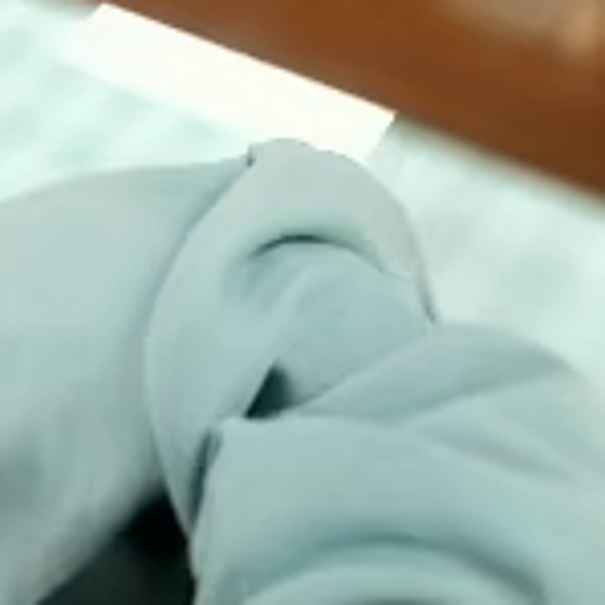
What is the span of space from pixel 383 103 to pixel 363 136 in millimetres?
59

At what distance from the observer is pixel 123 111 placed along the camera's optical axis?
0.75m

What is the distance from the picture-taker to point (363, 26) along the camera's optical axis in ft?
2.63

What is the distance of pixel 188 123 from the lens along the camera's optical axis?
0.74 metres

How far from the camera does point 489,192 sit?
27.94 inches

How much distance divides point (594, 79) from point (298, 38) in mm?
240

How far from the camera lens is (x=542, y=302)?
0.67 m

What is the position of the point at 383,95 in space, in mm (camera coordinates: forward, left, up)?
(763, -65, 167)

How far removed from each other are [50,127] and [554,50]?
0.41 meters

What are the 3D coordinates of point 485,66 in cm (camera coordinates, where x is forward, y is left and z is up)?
(76.7, -14.5, 18.9)

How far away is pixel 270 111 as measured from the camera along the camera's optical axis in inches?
29.00

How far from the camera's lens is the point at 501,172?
71.7 centimetres

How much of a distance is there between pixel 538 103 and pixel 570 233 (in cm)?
12.0

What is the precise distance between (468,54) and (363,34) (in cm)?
9.0

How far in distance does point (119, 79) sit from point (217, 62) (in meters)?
0.08

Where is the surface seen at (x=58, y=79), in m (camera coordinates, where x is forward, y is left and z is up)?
(0.780, 0.207, 0.190)

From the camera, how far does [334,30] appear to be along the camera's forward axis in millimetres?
803

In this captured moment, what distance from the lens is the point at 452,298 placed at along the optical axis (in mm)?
673
